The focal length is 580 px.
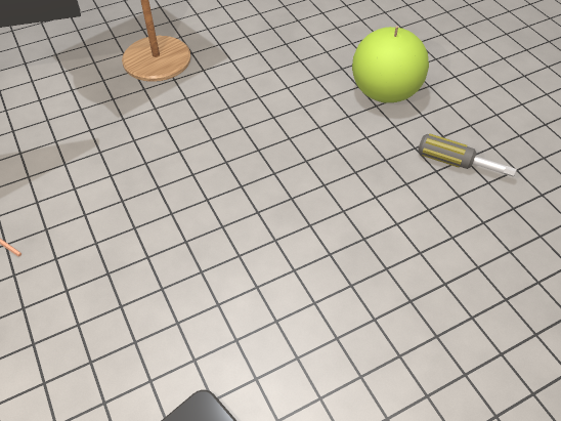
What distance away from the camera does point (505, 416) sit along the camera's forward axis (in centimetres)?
40.0

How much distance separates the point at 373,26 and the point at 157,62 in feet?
0.84

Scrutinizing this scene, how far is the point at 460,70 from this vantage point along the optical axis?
0.63m

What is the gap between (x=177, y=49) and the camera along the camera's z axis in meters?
0.64

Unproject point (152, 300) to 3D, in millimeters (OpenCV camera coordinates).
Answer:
(-101, 71, 457)

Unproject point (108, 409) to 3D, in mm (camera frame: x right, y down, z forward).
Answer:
(-120, 138, 405)

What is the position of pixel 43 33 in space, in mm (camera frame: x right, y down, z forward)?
(-274, -205, 672)

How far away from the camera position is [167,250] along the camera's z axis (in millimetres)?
486

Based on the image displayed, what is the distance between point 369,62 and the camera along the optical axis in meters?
0.55

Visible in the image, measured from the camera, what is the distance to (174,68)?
2.035ft

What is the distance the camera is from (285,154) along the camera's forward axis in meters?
0.55

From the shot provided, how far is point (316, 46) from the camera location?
656mm

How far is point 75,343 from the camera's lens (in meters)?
0.43
